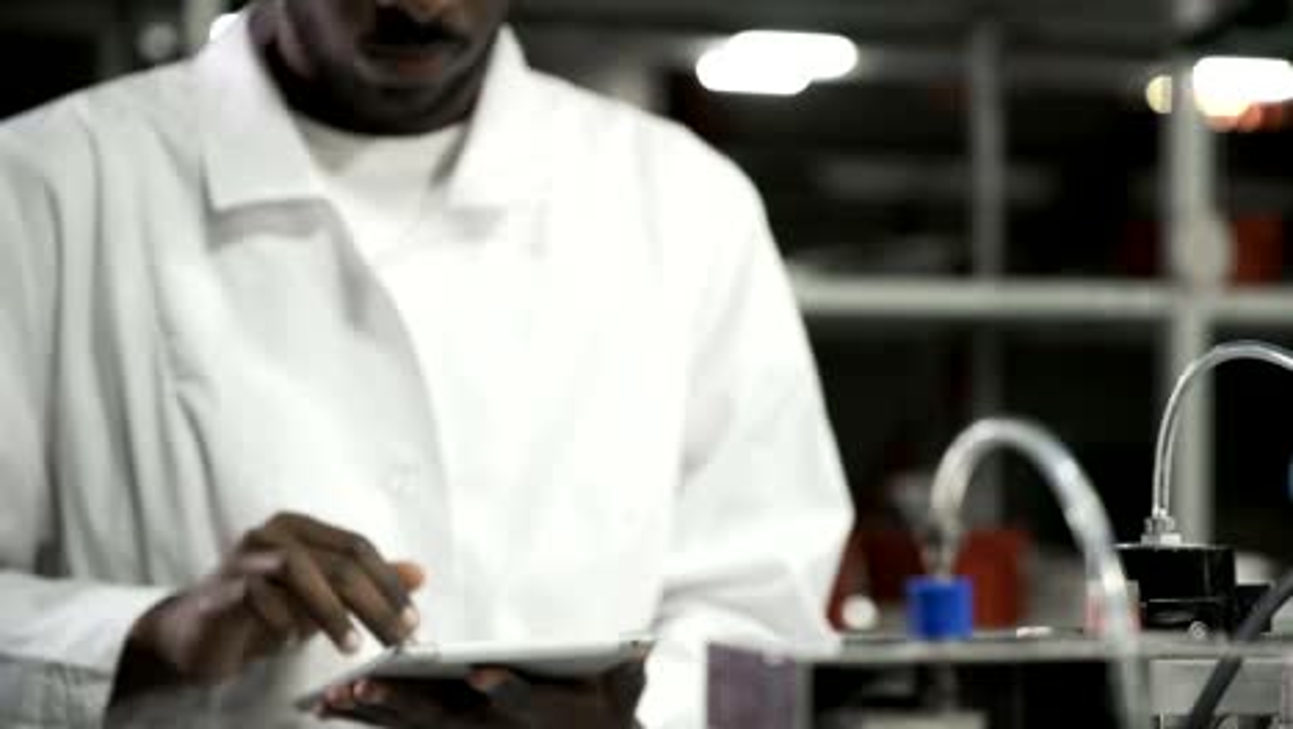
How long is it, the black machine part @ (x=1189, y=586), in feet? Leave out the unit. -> 0.3
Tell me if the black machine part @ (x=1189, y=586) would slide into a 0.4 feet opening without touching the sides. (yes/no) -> Yes
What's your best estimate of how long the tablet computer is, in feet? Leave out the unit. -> 0.7
